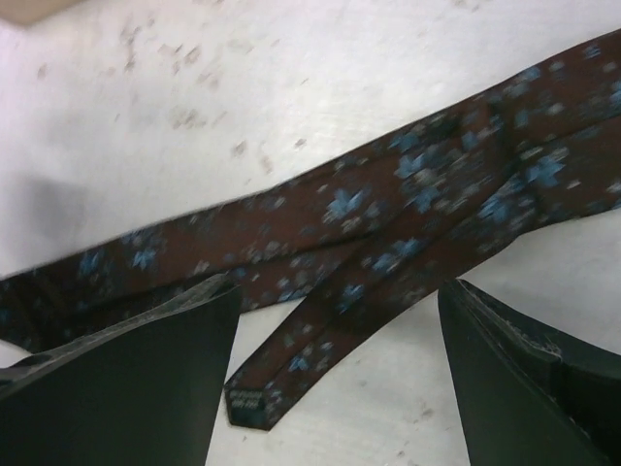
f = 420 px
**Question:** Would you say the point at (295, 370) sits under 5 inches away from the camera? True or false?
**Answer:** false

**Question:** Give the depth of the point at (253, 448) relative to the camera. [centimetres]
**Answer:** roughly 23.1 centimetres

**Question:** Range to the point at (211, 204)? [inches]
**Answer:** roughly 9.0 inches

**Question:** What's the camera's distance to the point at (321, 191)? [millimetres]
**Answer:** roughly 197 millimetres

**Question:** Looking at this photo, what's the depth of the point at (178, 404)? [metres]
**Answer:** roughly 0.099 metres

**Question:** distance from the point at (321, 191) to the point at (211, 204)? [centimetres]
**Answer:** roughly 6.6 centimetres

